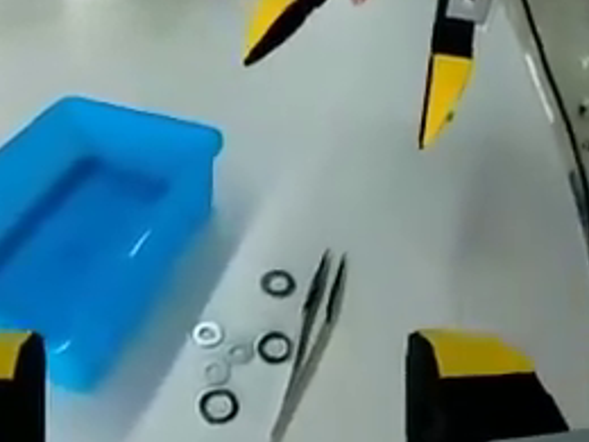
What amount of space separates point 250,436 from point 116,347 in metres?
0.077

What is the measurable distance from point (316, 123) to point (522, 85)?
25.6 cm

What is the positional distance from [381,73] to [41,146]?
32.6cm

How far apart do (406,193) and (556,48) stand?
9.385 ft

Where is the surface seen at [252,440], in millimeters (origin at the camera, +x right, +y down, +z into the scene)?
(-15, 100, 200)

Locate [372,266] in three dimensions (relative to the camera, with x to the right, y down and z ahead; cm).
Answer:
(4.6, 2.8, 28.1)

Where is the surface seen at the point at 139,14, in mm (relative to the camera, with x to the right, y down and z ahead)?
(-194, -257, 540)

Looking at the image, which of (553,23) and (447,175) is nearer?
(447,175)

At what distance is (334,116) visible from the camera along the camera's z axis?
393 millimetres

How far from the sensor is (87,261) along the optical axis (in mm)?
258

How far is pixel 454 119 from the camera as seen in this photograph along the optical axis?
406 millimetres

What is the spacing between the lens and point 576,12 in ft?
10.315

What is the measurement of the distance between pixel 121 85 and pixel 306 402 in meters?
0.329

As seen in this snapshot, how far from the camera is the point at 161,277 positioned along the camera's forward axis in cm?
25.4

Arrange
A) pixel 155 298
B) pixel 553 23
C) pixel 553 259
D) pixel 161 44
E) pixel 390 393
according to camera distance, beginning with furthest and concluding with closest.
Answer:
1. pixel 553 23
2. pixel 161 44
3. pixel 553 259
4. pixel 155 298
5. pixel 390 393

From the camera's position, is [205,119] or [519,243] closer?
[519,243]

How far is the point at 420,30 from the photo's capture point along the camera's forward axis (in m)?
0.555

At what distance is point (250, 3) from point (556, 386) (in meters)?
0.561

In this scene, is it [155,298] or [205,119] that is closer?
[155,298]

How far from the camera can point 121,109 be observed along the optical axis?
285mm

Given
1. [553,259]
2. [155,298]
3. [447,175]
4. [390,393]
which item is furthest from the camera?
[447,175]

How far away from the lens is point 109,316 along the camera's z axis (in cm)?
20.1

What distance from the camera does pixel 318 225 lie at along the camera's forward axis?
30.1 centimetres
